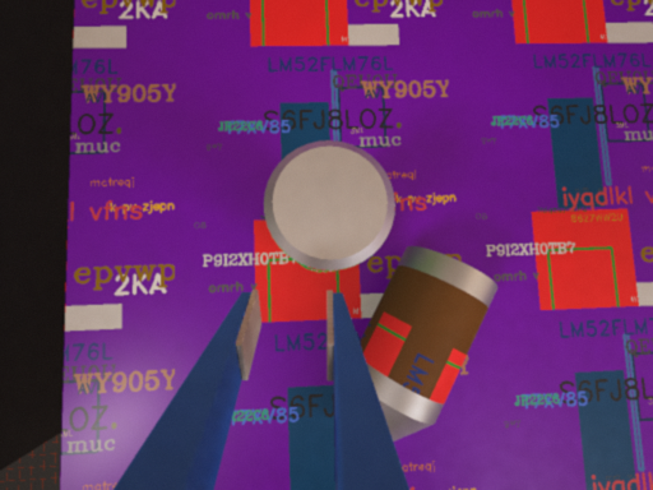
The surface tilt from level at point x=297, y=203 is 0°.
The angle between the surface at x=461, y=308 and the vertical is 80°.
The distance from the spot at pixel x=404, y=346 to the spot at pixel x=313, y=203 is 11.4cm.
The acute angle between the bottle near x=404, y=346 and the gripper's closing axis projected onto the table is 63°.
